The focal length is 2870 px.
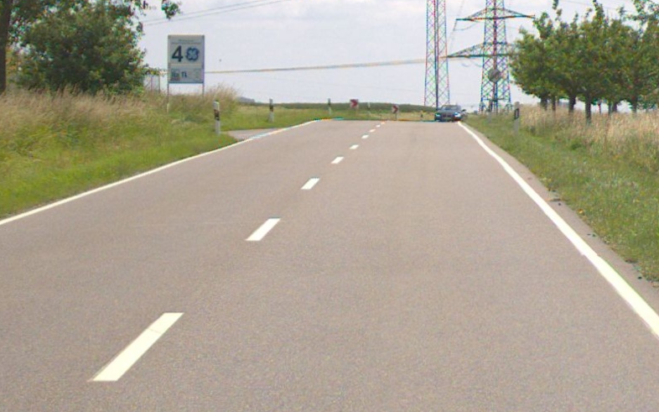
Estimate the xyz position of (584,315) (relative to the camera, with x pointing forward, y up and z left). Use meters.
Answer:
(18.27, -0.69, -1.63)

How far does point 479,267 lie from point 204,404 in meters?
9.43

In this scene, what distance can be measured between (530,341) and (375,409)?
3516mm

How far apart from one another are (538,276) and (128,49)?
5100 centimetres

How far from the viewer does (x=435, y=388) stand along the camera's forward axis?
14.1 m

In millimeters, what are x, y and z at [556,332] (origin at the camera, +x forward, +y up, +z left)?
(17293, -757, -1367)

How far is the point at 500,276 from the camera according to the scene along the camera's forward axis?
71.3 feet

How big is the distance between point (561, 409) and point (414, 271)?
905 centimetres

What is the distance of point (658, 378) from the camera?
48.0 feet

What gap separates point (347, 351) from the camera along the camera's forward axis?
16106 mm

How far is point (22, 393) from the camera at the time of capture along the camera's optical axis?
14.1m

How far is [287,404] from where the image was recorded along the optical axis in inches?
532

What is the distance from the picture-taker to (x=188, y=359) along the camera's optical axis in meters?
15.5

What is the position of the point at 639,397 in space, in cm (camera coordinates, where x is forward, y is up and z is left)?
(1394, -92, -151)

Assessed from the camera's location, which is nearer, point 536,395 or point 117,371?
point 536,395

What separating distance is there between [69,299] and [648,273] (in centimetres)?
473

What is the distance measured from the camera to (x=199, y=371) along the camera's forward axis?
1498 cm

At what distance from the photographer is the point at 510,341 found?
1664 cm

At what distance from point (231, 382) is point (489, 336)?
2843mm
